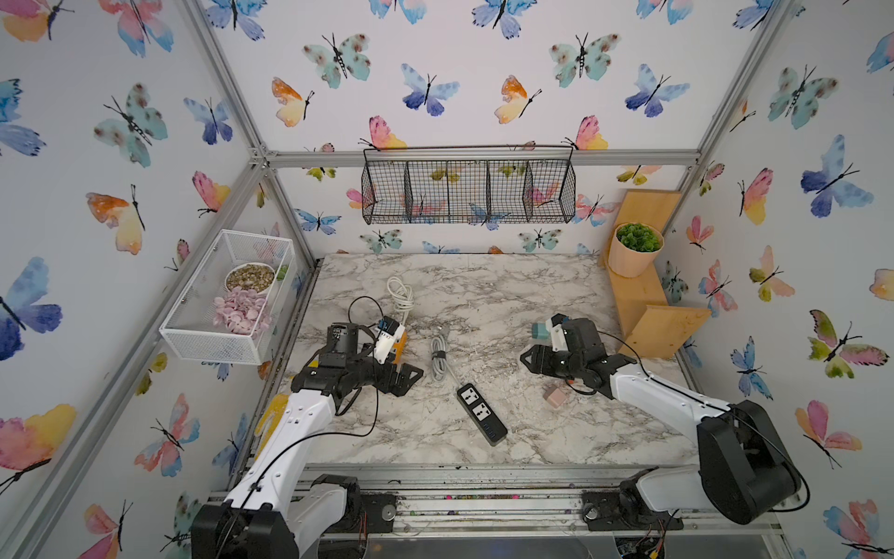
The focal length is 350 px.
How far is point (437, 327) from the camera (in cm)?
104.4
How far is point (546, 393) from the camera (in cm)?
90.8
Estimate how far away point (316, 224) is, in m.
1.153
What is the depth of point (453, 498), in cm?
78.0
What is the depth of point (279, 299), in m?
0.721
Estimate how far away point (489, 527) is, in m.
0.742
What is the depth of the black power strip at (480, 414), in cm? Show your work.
Endpoints: (458, 387), (503, 441)
Actual size ≈ 16.9 cm
Size in pixels = sqrt((503 - 458)^2 + (441 - 387)^2) = 70 px
Depth = focal length * actual size / size in pixels = 350 * 16.9 / 70 = 84.5 cm
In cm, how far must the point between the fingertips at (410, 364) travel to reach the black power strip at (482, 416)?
22.3
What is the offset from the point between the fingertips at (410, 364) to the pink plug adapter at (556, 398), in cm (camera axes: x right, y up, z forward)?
36.1, -10.4, 8.9
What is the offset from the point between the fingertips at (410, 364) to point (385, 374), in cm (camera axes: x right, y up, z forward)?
-3.7, 0.1, -9.9
